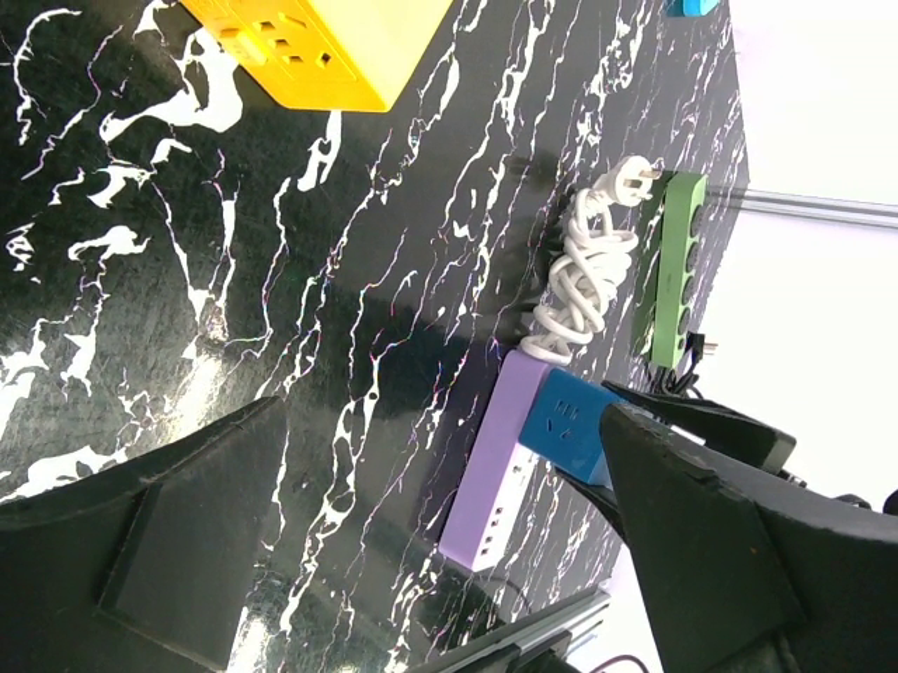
1. Which way should the end effector shift to line up with the blue socket block at (559,431), left or right?
right
2. In this image, how far are the gripper's fingertips from the purple power strip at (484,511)? A rough figure will do. Spell it out.
twenty-six centimetres
3. Is the gripper going to be short of the blue socket block at (559,431) even after moving 9 centimetres in the direction it points? Answer yes or no.
yes
